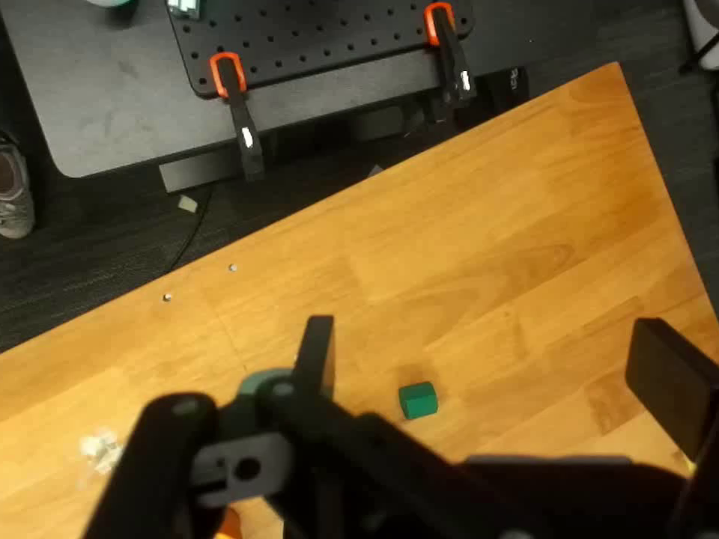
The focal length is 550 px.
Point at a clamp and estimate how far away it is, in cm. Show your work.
Location: (226, 62)
Edge pixels: (222, 53), (258, 179)
Size in pixels = √((258 − 222)² + (179 − 53)²) = 131 px
Physical size ≈ 12.2 cm
Distance from the camera = focal length × physical size ÷ size in pixels = 550 × 12.2 ÷ 131 = 51.2 cm
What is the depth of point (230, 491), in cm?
11.4
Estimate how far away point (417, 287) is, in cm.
67.9
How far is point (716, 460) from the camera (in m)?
0.087
